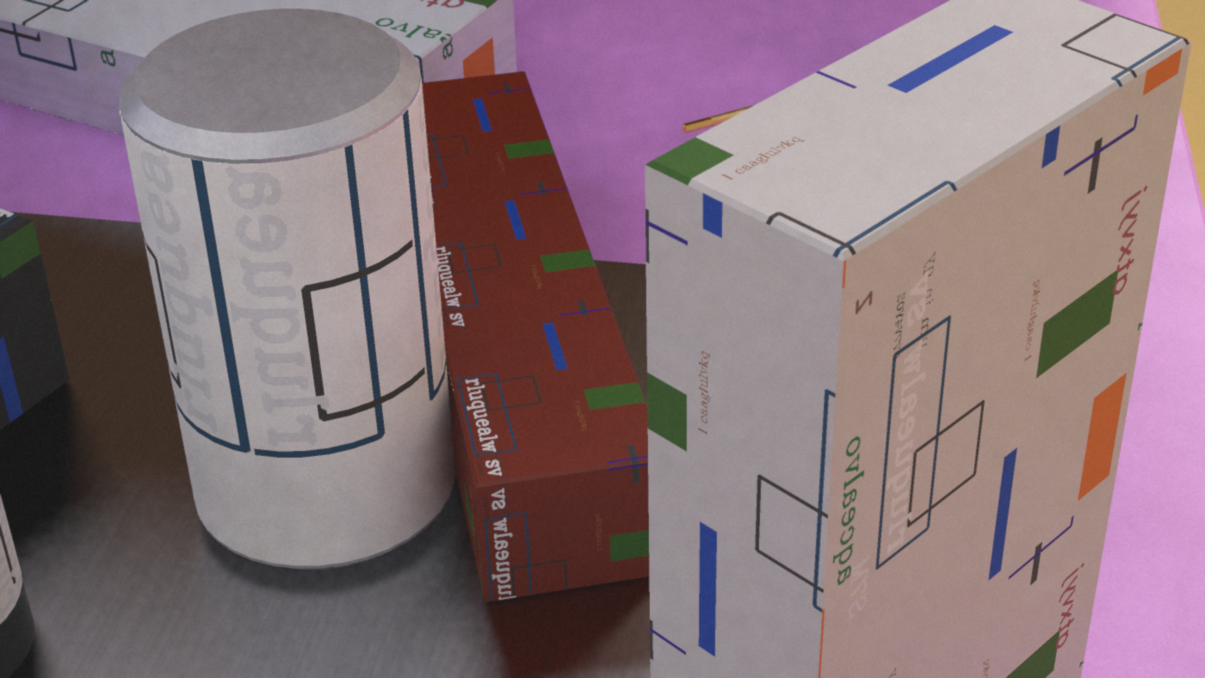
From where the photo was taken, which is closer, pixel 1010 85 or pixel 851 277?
pixel 851 277

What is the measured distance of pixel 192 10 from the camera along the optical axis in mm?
644

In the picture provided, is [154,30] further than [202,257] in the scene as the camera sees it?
Yes

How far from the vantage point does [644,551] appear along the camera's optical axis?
18.03 inches

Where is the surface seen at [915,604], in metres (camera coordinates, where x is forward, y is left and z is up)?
(0.322, -0.053, -0.045)

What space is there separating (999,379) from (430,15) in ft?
1.203

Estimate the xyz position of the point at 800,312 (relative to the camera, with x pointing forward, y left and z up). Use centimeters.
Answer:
(27.2, -2.8, 0.4)

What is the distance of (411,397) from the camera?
1.476 ft

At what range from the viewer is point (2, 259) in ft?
1.631

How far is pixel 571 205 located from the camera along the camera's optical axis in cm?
53.3

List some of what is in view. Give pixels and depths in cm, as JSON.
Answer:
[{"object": "box", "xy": [530, 354], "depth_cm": 47.6}]

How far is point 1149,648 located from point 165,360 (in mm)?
275

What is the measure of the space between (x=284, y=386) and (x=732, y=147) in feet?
0.579

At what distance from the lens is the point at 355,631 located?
0.451 metres

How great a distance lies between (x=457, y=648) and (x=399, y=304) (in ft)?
0.268

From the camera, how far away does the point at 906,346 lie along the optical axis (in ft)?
0.930

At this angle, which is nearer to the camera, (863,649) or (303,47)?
(863,649)

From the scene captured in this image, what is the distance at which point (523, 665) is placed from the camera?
44.1 cm
